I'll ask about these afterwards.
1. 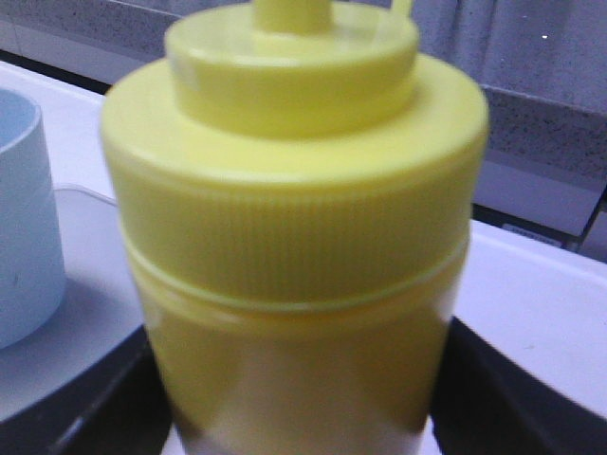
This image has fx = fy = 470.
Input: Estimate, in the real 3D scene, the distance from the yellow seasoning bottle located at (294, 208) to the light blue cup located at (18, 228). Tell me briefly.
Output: Estimated: 14.2 cm.
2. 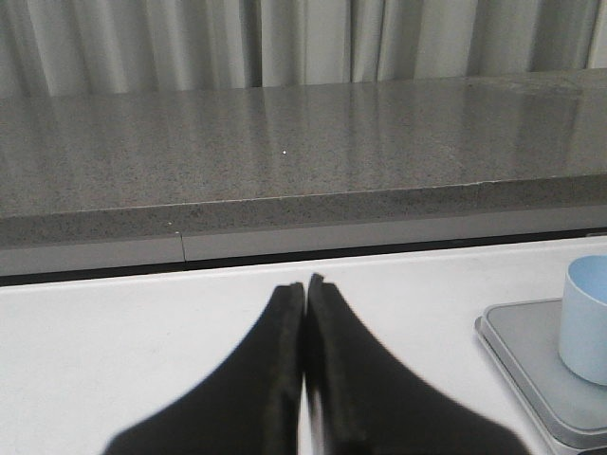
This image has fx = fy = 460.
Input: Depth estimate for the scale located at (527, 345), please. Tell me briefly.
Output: 40.4 cm.
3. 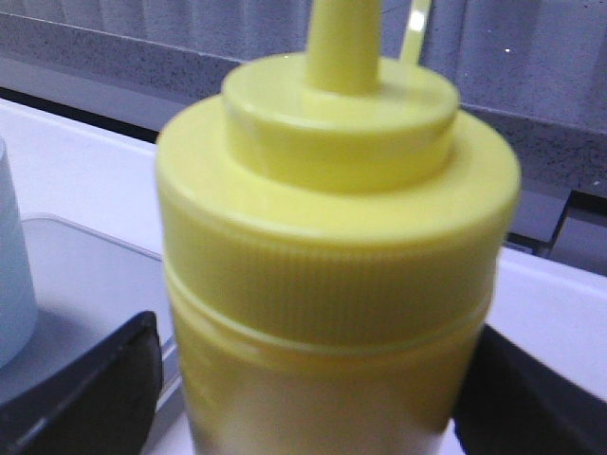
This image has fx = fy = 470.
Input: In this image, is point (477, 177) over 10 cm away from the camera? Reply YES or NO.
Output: NO
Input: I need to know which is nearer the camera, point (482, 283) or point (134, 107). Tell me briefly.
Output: Point (482, 283), I think.
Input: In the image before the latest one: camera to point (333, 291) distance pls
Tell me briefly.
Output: It's roughly 11.2 cm from the lens.
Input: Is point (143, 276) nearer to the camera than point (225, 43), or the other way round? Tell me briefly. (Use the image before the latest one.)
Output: Point (143, 276), I think.
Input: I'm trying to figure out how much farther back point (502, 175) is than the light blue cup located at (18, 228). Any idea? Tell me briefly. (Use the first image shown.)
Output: Roughly 16.0 cm farther from the camera.
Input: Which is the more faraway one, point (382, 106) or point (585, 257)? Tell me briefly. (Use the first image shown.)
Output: Point (585, 257) is the farther one.
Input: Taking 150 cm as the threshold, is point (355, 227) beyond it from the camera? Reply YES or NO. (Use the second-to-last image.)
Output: NO
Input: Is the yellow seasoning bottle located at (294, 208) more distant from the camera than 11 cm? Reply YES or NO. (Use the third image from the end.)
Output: NO
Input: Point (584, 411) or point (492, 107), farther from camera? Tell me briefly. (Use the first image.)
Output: Point (492, 107) is the farther one.
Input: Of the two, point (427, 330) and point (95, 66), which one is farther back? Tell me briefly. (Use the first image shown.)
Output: Point (95, 66), it's more distant.
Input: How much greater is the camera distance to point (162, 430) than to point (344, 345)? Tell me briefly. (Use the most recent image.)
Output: 14.1 cm more distance.
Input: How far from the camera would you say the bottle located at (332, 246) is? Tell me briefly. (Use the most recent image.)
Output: That's 5.8 cm.
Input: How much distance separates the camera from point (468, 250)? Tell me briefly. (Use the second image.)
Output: Roughly 60.8 cm.
